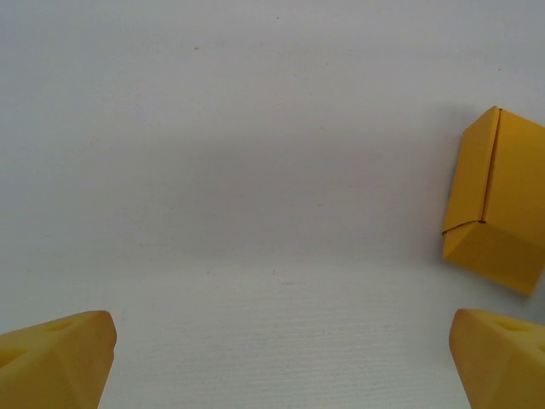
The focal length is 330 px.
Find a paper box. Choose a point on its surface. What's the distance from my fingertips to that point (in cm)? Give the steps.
Where the fingertips would meet: at (276, 328), depth ≈ 9.3 cm
Paper box: at (495, 219), depth ≈ 21.3 cm
Ahead = object depth - fingertip depth = 21.3 - 9.3 = 12.0 cm
Right of the fingertips ≈ 14.3 cm
Down from the fingertips ≈ -2.5 cm
Straight-line distance = √(ahead² + right² + down²) = √(12.0² + 14.3² + (-2.5)²) = 18.8 cm
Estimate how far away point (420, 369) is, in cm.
23.1
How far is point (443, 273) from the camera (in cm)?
25.6
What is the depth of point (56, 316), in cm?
21.3
